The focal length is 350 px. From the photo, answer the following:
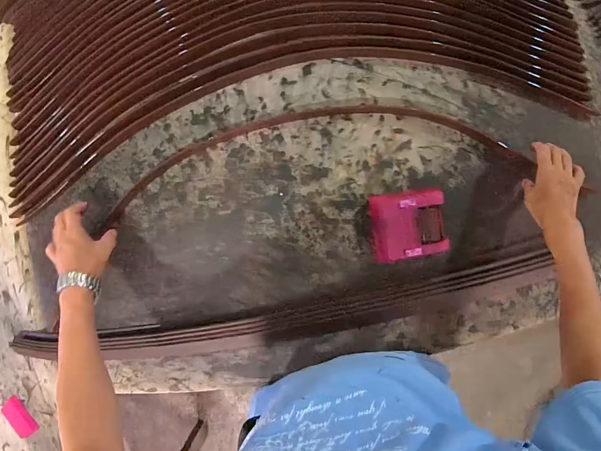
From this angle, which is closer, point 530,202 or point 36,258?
point 530,202

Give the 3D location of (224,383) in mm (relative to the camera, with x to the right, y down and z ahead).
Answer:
(-125, 266, 540)

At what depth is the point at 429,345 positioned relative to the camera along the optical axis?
0.54 metres

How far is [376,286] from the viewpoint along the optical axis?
53.5 cm

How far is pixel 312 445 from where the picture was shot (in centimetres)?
29.8

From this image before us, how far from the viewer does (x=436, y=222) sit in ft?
1.66

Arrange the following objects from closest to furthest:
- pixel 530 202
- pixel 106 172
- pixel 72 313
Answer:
pixel 72 313
pixel 530 202
pixel 106 172

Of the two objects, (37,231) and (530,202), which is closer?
(530,202)

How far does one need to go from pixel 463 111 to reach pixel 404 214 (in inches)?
8.16

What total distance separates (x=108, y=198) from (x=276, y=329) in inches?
13.78

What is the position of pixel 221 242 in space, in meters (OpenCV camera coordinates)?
(-0.121, 0.026, 0.530)

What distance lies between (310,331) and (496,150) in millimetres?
435

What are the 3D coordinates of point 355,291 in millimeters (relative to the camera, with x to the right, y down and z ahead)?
(86, 102, 534)

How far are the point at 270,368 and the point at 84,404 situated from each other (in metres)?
0.31

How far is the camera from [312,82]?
0.52 m

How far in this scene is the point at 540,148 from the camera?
1.459 feet

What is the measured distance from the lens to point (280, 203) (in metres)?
0.53

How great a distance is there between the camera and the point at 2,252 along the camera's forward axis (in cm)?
53.5

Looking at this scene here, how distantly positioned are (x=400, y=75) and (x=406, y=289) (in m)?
0.34

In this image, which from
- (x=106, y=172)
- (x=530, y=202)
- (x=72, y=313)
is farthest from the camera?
(x=106, y=172)

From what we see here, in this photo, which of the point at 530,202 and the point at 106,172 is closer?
the point at 530,202

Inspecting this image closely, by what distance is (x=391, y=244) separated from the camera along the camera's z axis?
506mm

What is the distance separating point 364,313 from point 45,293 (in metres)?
0.60
